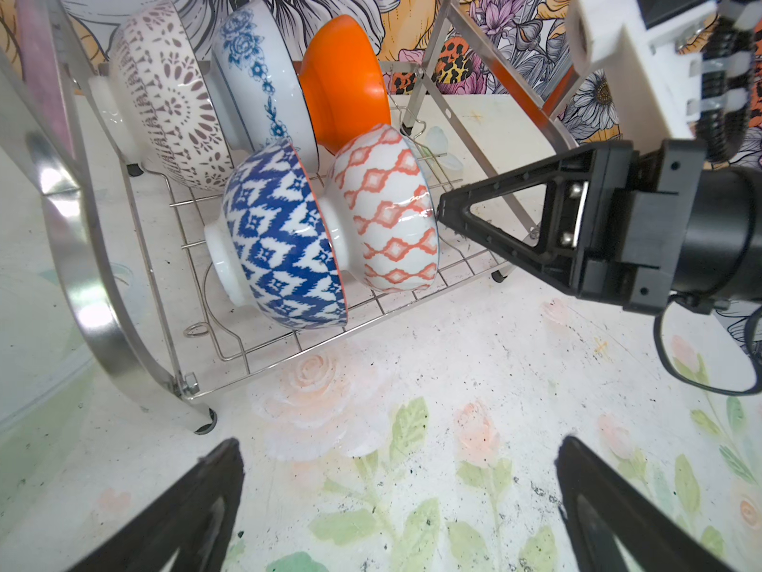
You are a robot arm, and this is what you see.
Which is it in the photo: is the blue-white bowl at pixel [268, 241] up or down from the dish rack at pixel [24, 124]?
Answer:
Down.
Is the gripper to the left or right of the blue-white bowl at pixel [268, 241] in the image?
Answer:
Right.
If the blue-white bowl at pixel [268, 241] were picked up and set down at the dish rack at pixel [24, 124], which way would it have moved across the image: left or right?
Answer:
Left.
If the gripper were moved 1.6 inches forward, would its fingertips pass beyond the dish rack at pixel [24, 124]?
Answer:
Nope.
